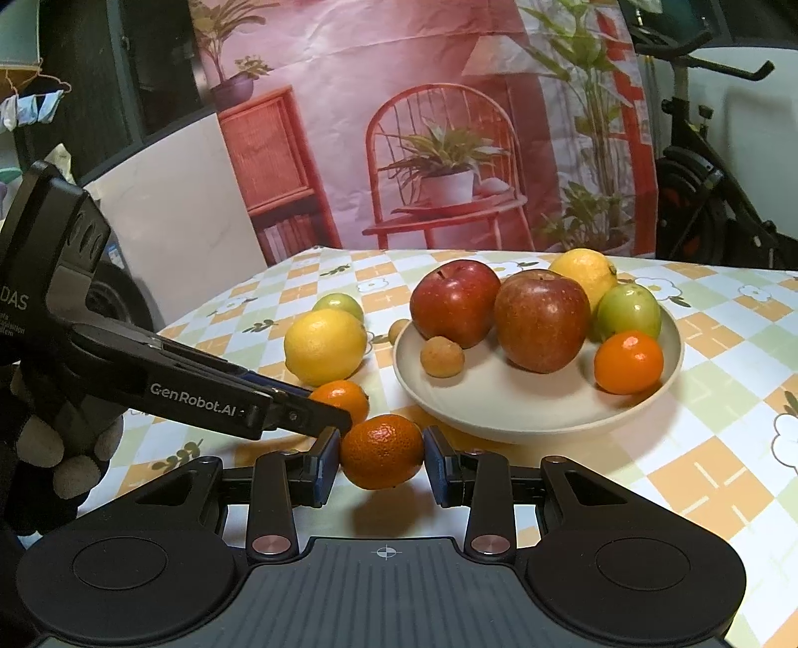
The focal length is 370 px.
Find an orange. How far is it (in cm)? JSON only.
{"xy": [383, 448], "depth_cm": 13.1}
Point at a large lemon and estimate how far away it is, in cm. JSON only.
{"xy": [325, 343], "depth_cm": 25.6}
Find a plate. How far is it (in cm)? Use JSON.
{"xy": [497, 401], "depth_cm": 21.2}
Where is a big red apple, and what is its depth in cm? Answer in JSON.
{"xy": [453, 300], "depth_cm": 23.6}
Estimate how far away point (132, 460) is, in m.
0.251
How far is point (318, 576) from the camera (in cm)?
5.0
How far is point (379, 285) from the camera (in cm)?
44.8
